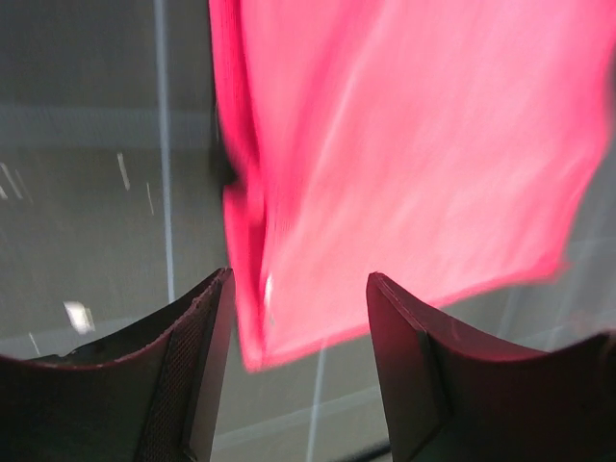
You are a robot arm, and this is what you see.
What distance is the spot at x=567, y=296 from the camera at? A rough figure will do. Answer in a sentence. It's roughly 41 cm from the lens.
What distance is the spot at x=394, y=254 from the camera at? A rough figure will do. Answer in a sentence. It's roughly 27 cm from the lens.
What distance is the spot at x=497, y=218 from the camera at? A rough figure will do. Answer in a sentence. It's roughly 31 cm from the lens.
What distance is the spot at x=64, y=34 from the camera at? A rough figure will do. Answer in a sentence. It's roughly 15 cm from the lens.
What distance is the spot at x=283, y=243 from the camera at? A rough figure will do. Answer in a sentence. It's roughly 23 cm from the lens.
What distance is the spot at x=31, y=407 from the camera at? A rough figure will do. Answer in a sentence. It's roughly 4 cm from the lens.
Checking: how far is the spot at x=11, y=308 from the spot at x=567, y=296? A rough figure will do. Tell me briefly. Straight line: 49 cm.
